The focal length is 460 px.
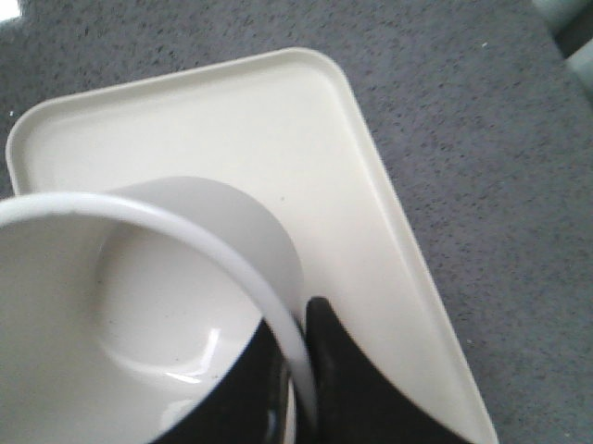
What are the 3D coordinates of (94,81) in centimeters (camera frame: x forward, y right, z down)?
(30.2, -13.0, -8.5)

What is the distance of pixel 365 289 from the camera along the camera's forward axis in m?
0.29

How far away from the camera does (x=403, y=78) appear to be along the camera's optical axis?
338 millimetres

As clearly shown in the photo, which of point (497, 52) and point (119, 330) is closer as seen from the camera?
point (119, 330)

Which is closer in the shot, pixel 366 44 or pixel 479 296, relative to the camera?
pixel 479 296

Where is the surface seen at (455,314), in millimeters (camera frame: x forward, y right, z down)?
(298, 105, 67)

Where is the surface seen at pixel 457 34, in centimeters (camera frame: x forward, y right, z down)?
(35.5, 12.6, -13.6)

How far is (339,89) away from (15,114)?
0.689ft

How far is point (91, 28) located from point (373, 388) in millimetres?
320

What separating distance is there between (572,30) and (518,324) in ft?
0.83

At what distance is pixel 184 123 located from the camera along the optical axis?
0.30 metres

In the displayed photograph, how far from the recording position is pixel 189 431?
6.4cm

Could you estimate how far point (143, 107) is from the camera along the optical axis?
0.985 feet

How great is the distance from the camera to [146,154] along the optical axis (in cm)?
29.3

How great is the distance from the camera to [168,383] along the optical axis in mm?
171

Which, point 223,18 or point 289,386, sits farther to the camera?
point 223,18

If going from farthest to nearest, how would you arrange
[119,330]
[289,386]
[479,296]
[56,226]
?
[479,296], [119,330], [56,226], [289,386]

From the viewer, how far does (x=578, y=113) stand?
0.35 metres

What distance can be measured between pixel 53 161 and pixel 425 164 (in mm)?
244

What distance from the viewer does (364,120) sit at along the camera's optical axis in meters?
0.32

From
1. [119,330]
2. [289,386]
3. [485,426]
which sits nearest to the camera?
[289,386]

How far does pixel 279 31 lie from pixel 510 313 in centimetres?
25.2

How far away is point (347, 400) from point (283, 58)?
11.05 inches
